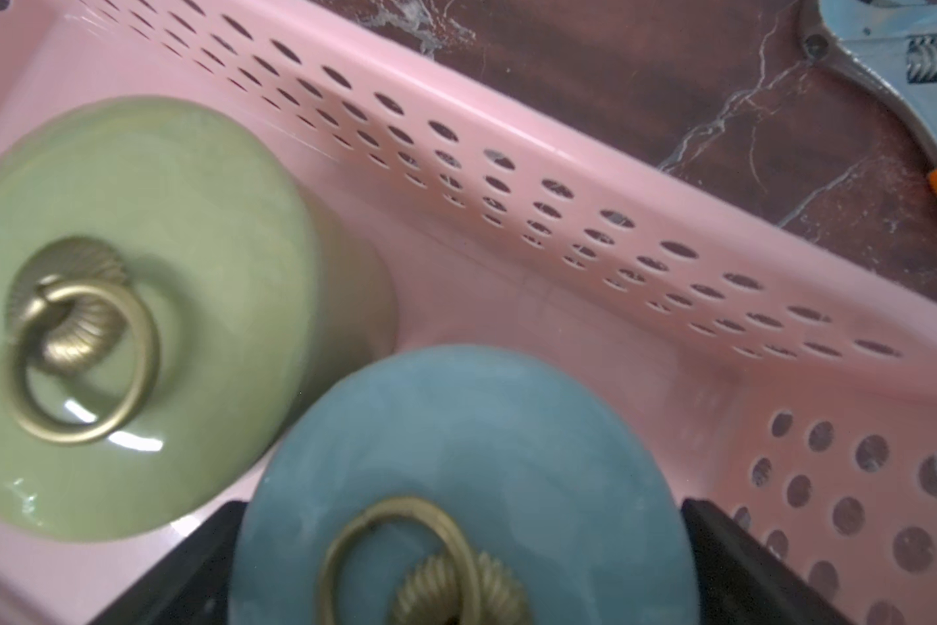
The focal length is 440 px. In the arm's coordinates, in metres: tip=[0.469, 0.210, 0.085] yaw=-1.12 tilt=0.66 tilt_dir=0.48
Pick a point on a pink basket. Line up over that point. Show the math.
Pink basket: pixel (894, 442)
Where the gripper would land: (466, 523)
Error right in the image ≈ 0.096 m
Error up in the image ≈ 0.016 m
Image right, in the arm's axes = (cos(yaw), sin(yaw)) = (cos(-1.12), sin(-1.12)) = (0.436, -0.900)
Image up, in the arm's axes = (-sin(yaw), cos(yaw)) = (0.900, 0.436)
Move = error right × image right + error up × image up = 0.096 × (0.436, -0.900) + 0.016 × (0.900, 0.436) = (0.056, -0.079) m
New position = tip + move = (0.469, 0.210) + (0.056, -0.079) = (0.525, 0.131) m
Distance to move = √(0.056² + (-0.079)²) = 0.097 m
Lined up to begin with (within 0.02 m)? 0.097 ≥ 0.02, so no
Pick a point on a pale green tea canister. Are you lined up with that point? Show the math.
Pale green tea canister: pixel (153, 296)
Where the gripper would land: (466, 523)
Error right in the image ≈ -0.052 m
Error up in the image ≈ 0.041 m
Image right, in the arm's axes = (cos(yaw), sin(yaw)) = (cos(-1.12), sin(-1.12)) = (0.436, -0.900)
Image up, in the arm's axes = (-sin(yaw), cos(yaw)) = (0.900, 0.436)
Move = error right × image right + error up × image up = -0.052 × (0.436, -0.900) + 0.041 × (0.900, 0.436) = (0.014, 0.065) m
New position = tip + move = (0.469, 0.210) + (0.014, 0.065) = (0.483, 0.275) m
Distance to move = √(0.014² + 0.065²) = 0.066 m
Lined up (within 0.02 m)? 0.066 ≥ 0.02, so no
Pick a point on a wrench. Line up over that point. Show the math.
Wrench: pixel (899, 43)
Where the gripper would land: (466, 523)
Error right in the image ≈ 0.155 m
Error up in the image ≈ 0.138 m
Image right, in the arm's axes = (cos(yaw), sin(yaw)) = (cos(-1.12), sin(-1.12)) = (0.436, -0.900)
Image up, in the arm's axes = (-sin(yaw), cos(yaw)) = (0.900, 0.436)
Move = error right × image right + error up × image up = 0.155 × (0.436, -0.900) + 0.138 × (0.900, 0.436) = (0.192, -0.079) m
New position = tip + move = (0.469, 0.210) + (0.192, -0.079) = (0.661, 0.131) m
Distance to move = √(0.192² + (-0.079)²) = 0.208 m
Lined up to begin with (within 0.02 m)? 0.208 ≥ 0.02, so no
